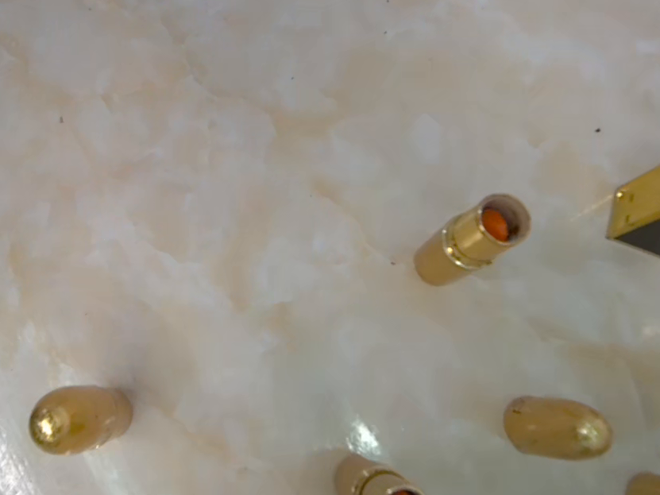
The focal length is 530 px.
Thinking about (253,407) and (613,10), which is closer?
(253,407)

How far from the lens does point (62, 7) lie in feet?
0.795

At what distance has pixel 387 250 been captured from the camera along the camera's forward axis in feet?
0.777

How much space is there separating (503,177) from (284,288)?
0.105 meters

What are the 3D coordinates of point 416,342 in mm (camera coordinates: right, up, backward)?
(32, -35, -229)

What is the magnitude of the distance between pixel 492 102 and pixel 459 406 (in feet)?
0.415

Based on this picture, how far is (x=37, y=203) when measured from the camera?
0.216 meters

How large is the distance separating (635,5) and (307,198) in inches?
7.04

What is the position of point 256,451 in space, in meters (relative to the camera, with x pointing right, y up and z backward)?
(-0.030, -0.074, -0.207)

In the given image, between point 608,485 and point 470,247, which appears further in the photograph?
point 608,485

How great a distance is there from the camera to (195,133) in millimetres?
237

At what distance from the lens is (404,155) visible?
0.250 m

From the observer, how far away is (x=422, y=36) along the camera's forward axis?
267 millimetres

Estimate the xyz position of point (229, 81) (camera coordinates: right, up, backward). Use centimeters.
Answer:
(-4.8, 7.3, -24.6)

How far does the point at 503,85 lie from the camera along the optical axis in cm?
26.6

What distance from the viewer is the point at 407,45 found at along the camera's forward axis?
264 mm

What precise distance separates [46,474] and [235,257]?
11.1cm

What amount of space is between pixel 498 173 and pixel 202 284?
0.136m

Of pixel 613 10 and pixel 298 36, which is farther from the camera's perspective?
pixel 613 10

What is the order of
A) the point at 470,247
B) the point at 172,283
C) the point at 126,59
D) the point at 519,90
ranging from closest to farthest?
the point at 470,247, the point at 172,283, the point at 126,59, the point at 519,90

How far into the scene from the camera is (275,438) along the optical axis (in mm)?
209

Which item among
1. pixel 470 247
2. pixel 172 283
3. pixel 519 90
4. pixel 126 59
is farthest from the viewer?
pixel 519 90

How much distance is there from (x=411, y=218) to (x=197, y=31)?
0.130 metres
